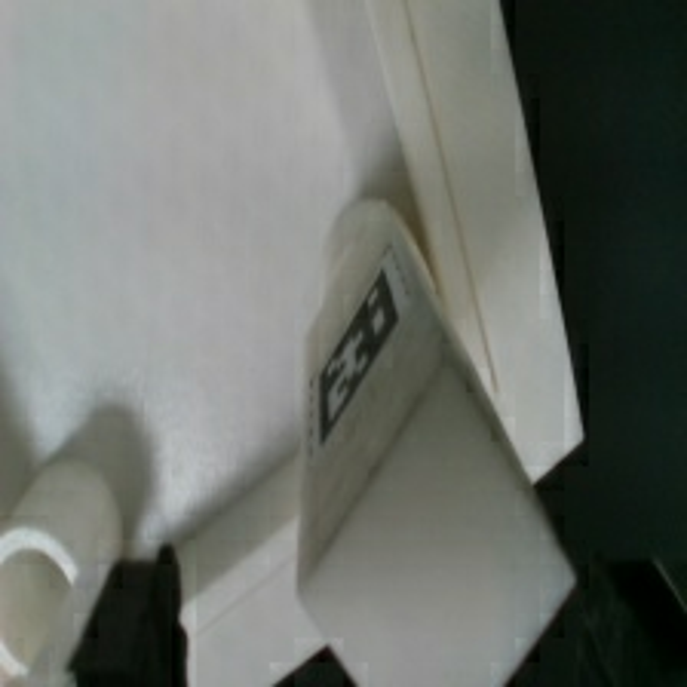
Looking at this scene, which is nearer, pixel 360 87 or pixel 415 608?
pixel 415 608

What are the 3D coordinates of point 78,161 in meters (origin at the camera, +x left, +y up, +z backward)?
(0.081, 0.030, -0.146)

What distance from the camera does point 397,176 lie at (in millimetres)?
152

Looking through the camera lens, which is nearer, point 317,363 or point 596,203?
point 317,363

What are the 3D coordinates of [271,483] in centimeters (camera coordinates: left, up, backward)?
(2.6, -2.8, -16.4)

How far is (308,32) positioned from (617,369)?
0.123 m

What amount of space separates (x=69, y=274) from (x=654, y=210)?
18.9 cm

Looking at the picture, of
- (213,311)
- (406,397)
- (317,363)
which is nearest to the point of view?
(406,397)

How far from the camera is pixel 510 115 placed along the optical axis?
12.5 cm

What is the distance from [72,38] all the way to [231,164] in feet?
0.159

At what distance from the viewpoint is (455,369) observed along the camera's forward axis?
2.63 inches

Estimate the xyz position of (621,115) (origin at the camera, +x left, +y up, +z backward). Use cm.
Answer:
(-8.6, 4.0, -15.4)

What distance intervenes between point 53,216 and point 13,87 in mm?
23

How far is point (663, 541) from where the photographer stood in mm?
183

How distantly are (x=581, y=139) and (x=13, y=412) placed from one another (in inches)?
7.49

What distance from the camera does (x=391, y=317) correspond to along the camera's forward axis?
0.293ft

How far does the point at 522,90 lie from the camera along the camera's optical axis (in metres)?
0.151

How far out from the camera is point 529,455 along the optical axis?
144 millimetres

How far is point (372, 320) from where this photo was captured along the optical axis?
96mm

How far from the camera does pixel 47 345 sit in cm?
15.6

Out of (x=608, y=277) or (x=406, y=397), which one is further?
(x=608, y=277)

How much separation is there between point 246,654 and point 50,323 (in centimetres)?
8.6

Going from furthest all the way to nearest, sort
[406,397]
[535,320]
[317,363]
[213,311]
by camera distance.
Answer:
[213,311]
[535,320]
[317,363]
[406,397]
